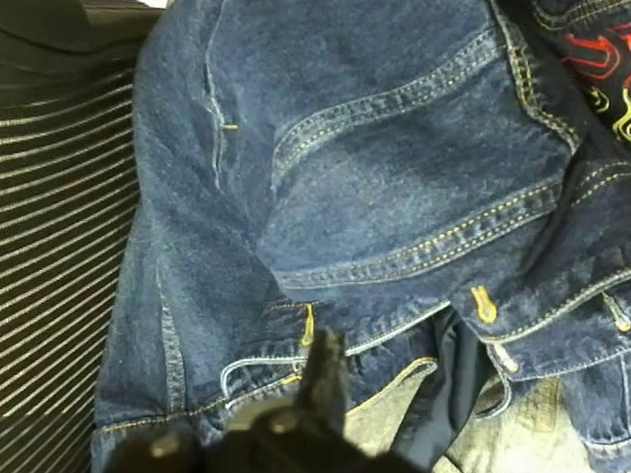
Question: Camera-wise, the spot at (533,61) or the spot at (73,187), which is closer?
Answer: The spot at (533,61), by the look of it.

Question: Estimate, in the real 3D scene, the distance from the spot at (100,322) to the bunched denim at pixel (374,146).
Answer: My estimate is 29.9 centimeters.

